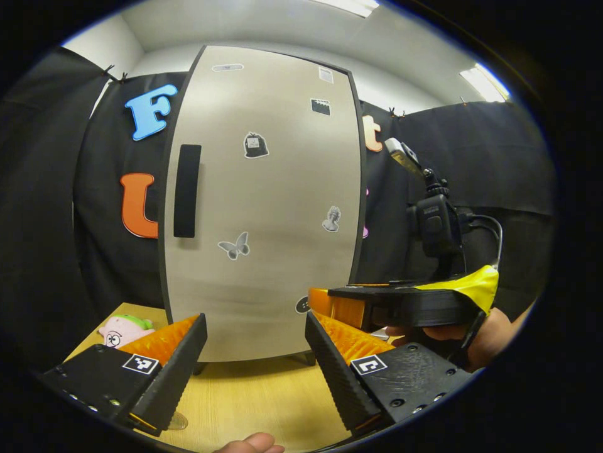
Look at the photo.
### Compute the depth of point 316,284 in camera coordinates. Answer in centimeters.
Roughly 37.5 centimeters from the viewpoint.

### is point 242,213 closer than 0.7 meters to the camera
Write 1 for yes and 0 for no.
1

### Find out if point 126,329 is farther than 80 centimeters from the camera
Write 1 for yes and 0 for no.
0

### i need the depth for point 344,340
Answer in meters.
0.106 meters, roughly.

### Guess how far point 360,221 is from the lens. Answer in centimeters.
Roughly 40.4 centimeters from the viewpoint.

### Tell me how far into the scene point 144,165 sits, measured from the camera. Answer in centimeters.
That's 56.9 centimeters.

